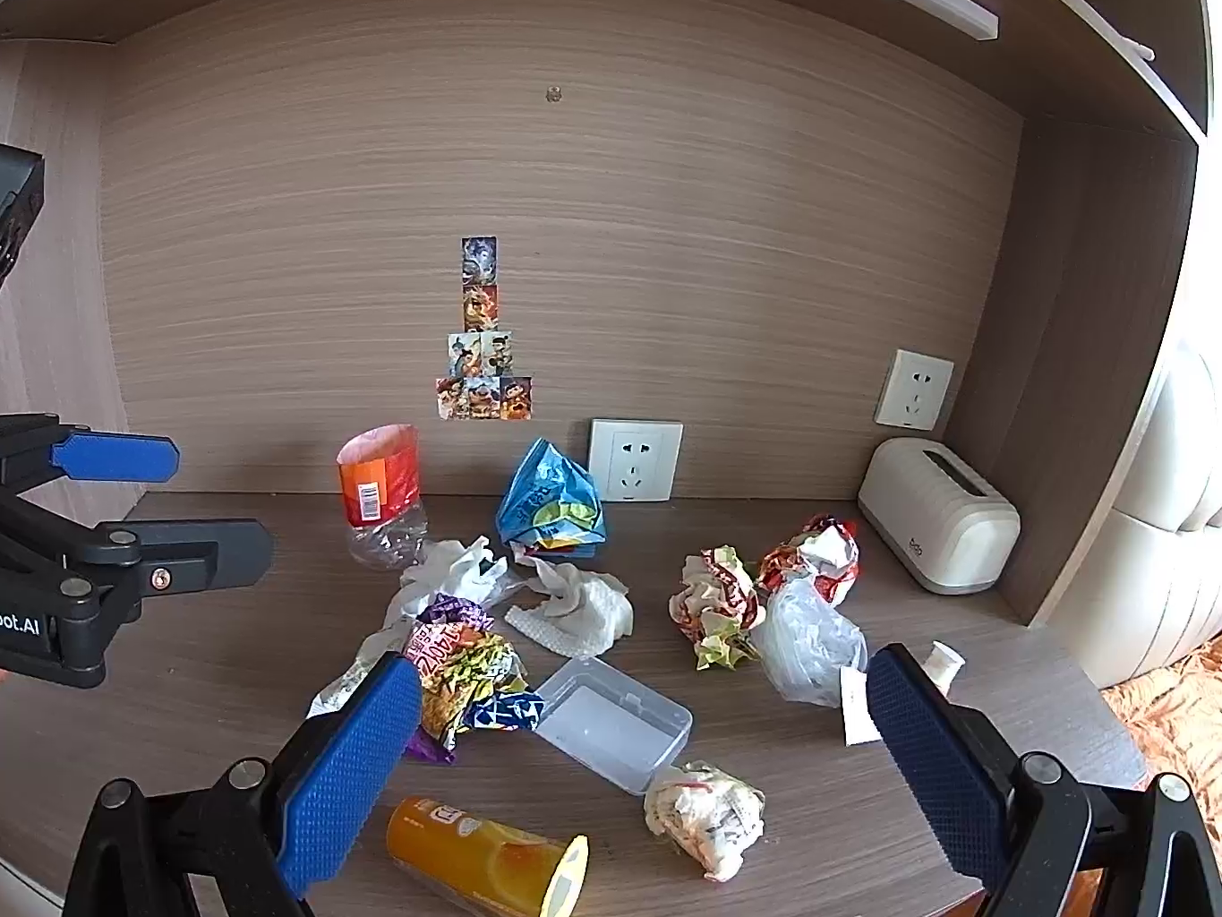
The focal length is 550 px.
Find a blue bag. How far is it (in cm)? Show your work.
Position in the image: (551, 500)
Edge pixels: (510, 483), (606, 537)
Apparent size = √((606 − 510)² + (537 − 483)²) = 110 px
Physical size ≈ 8.9 cm
Depth = focal length × physical size / apparent size = 550 × 8.9 / 110 = 44.5 cm
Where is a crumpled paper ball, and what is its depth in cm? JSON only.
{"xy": [707, 818], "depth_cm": 23.8}
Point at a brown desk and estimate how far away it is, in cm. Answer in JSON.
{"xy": [857, 821], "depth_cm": 27.4}
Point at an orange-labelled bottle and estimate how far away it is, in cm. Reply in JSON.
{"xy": [376, 491], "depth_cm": 37.2}
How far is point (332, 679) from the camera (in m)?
0.310
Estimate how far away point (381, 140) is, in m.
0.325
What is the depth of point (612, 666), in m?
0.364
